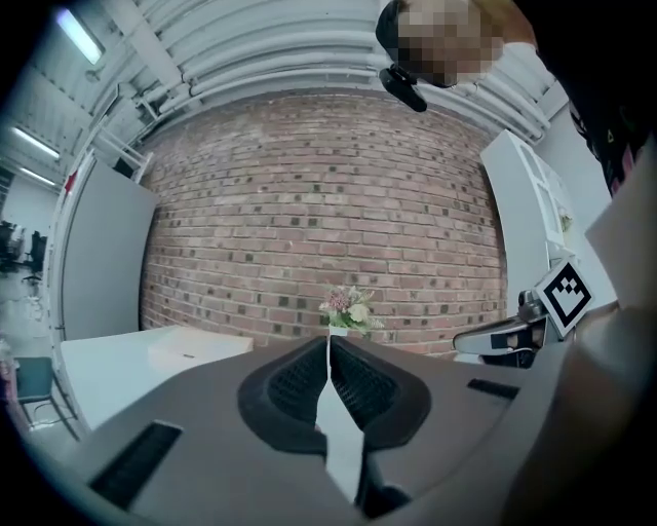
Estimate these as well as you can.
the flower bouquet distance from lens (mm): 387
